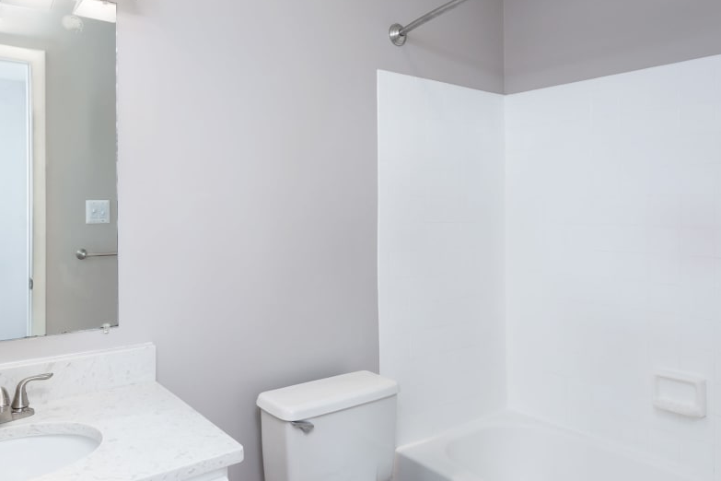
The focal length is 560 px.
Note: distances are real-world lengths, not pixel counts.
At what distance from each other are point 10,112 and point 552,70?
2117 millimetres

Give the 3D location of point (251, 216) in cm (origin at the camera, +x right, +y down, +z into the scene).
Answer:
(-36, -8, 185)

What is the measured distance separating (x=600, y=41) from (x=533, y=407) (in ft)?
5.35

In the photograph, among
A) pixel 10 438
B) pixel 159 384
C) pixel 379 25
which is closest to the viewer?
pixel 10 438

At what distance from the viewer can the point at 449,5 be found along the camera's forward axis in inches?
80.5

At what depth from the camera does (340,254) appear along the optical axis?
6.87 feet

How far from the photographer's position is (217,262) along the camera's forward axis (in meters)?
1.78

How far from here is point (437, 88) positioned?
7.88 feet

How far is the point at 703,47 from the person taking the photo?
6.67ft

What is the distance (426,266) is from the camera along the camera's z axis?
237cm

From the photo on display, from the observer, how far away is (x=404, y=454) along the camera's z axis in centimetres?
221

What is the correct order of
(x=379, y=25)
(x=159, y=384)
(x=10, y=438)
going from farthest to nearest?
(x=379, y=25) > (x=159, y=384) > (x=10, y=438)

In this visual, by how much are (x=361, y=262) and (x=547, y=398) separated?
113 centimetres

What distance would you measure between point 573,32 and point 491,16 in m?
0.40

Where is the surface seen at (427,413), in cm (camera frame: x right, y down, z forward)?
(28, 73, 237)

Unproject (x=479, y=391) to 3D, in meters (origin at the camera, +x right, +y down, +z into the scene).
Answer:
(0.54, 0.69, 2.59)

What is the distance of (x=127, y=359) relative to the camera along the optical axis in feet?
5.17

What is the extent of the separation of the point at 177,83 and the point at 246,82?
0.79 feet

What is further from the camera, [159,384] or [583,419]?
[583,419]

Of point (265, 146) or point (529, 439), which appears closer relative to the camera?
point (265, 146)

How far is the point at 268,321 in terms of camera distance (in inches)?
75.0

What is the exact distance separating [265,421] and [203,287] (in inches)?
18.8

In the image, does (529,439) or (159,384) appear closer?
(159,384)
